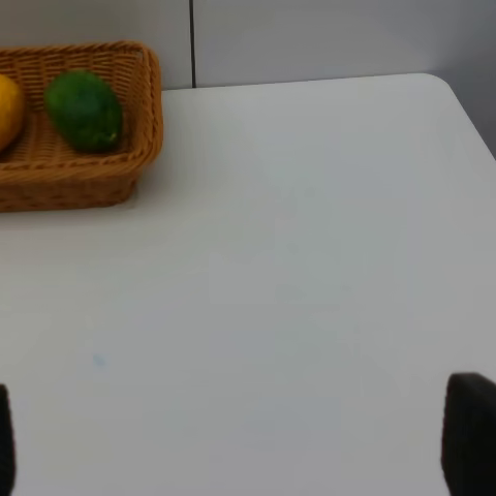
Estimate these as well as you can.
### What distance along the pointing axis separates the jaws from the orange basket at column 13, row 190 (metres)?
0.395 m

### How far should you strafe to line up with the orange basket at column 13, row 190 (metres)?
left: 0.162 m

